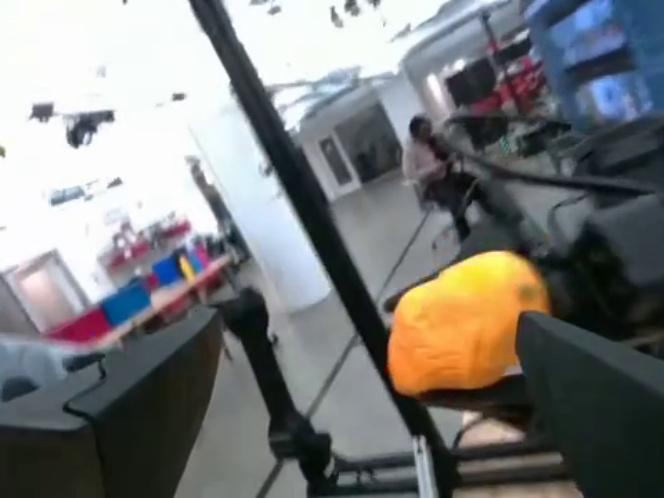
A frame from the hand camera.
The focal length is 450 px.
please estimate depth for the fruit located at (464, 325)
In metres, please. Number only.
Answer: 0.21
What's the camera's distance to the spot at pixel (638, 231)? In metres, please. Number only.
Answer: 0.20
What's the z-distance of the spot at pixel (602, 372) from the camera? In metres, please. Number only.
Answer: 0.08
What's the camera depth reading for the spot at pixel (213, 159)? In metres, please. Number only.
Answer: 4.15
